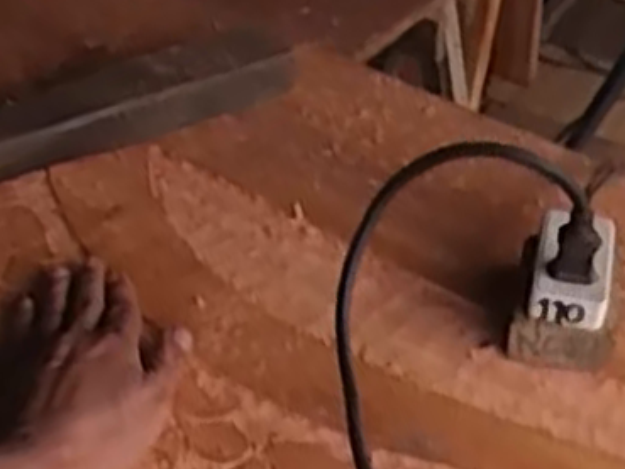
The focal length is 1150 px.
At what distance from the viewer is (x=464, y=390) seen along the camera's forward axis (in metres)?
0.672

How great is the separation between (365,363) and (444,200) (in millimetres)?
170

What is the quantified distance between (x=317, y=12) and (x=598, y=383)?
1.641ft

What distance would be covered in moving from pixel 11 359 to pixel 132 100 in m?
0.251

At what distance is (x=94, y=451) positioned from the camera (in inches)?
22.72

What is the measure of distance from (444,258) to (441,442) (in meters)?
0.159

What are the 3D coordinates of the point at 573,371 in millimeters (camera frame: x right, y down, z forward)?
(152, 80, 682)

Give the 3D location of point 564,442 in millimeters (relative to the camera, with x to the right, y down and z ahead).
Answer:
(139, 115, 647)

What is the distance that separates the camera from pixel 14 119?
31.19 inches

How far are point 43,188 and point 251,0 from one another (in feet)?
1.022

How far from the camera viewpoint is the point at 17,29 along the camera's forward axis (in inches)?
37.09

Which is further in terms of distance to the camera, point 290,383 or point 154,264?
point 154,264

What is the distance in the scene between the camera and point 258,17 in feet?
3.303

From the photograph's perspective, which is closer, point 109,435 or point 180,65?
point 109,435

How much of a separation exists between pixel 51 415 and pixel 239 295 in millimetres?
172

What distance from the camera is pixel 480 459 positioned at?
0.633 metres

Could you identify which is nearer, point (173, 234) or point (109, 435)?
point (109, 435)

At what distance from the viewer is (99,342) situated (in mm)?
644

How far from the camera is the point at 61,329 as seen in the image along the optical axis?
654 millimetres

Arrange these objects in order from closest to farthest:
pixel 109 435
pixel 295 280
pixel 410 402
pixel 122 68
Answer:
1. pixel 109 435
2. pixel 410 402
3. pixel 295 280
4. pixel 122 68

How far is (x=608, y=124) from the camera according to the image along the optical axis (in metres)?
2.439

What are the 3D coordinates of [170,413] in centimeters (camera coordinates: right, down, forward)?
(-7.7, 9.7, 61.9)

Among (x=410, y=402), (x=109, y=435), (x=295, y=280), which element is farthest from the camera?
(x=295, y=280)
